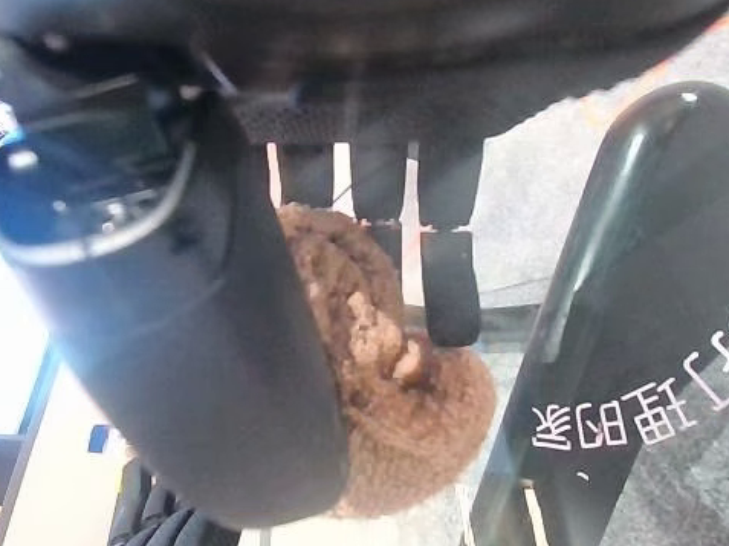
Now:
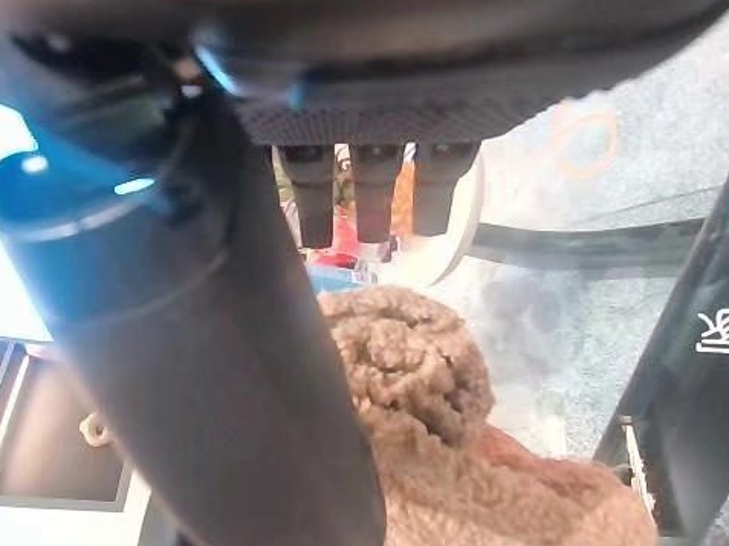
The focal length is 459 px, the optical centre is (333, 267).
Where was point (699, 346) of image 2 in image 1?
[534, 440]
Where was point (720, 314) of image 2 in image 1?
[549, 409]
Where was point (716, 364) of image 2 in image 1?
[548, 460]
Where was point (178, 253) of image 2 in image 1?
moved
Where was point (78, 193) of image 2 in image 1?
moved
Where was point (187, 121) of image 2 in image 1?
on the gripper
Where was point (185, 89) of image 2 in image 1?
on the gripper
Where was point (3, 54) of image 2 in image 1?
on the gripper
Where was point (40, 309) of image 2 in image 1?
on the gripper
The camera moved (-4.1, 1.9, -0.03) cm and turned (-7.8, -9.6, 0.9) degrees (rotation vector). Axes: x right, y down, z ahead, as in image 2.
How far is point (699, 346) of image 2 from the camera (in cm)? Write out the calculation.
In image 1: (534, 440)
Lens distortion: small
With the camera's turn undone = (534, 440) rotated by (7.8, 9.6, -0.9) degrees = (625, 380)
Disparity in x = 625 - 699 = -74 px
Pixels from centre = 625 - 333 = 292 px
Depth = (focal length * move right - pixels from centre * move ahead) / disparity = (459 * (-4.1) - 292 * (-0.03)) / (-74) = (-1881.9 - (-8.76)) / (-74) = -1873.14 / (-74) = 25.3 cm
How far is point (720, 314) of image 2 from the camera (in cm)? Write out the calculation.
In image 1: (549, 409)
Lens distortion: small
With the camera's turn undone = (549, 409) rotated by (7.8, 9.6, -0.9) degrees = (644, 349)
Disparity in x = 644 - 720 = -76 px
Pixels from centre = 644 - 333 = 311 px
Depth = (focal length * move right - pixels from centre * move ahead) / disparity = (459 * (-4.1) - 311 * (-0.03)) / (-76) = (-1881.9 - (-9.33)) / (-76) = -1872.57 / (-76) = 24.6 cm
